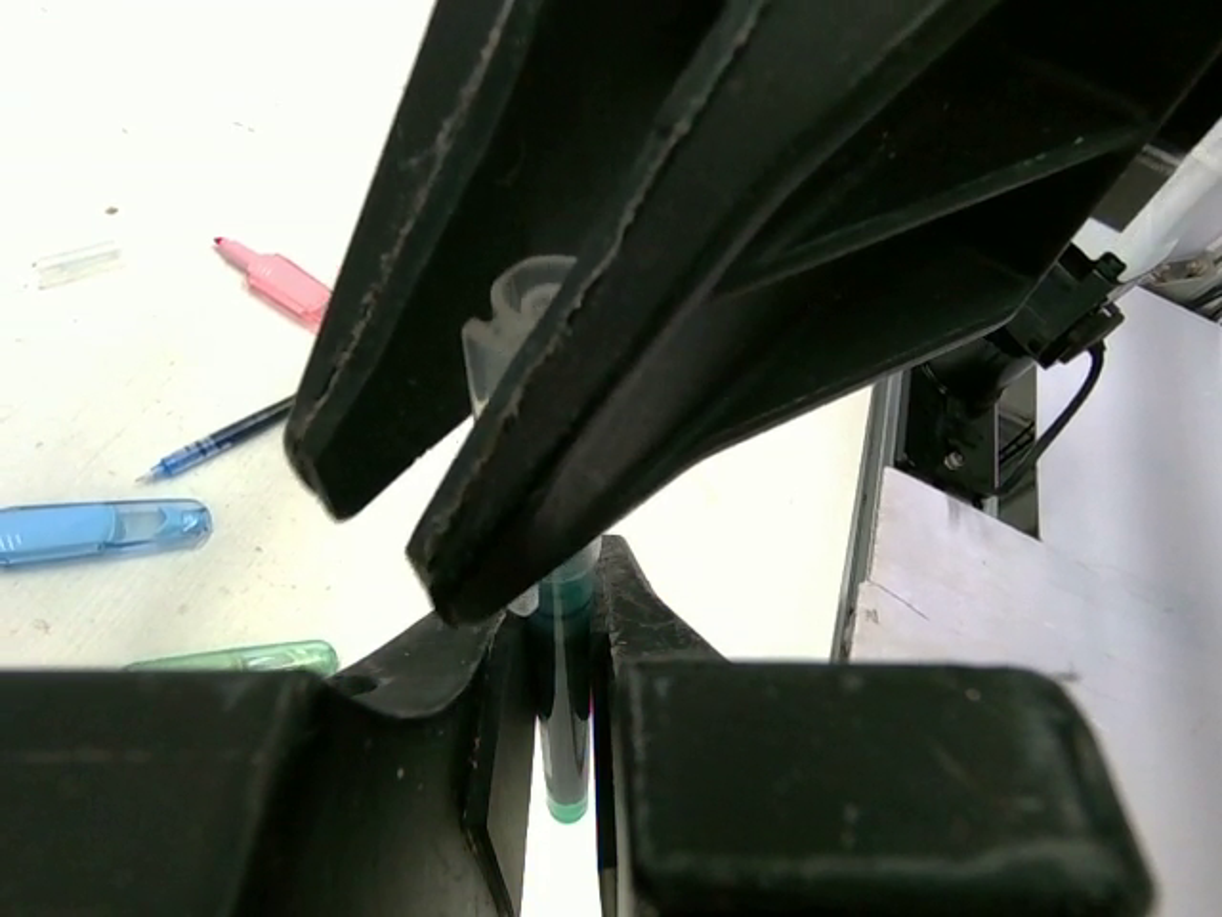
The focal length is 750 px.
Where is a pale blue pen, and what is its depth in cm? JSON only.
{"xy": [48, 533], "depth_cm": 32.2}
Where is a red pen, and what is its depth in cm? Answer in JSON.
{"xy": [273, 276], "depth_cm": 43.0}
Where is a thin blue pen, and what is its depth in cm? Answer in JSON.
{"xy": [249, 428], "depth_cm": 38.3}
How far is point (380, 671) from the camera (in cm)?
8.0
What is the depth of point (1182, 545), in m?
0.536
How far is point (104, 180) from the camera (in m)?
0.445
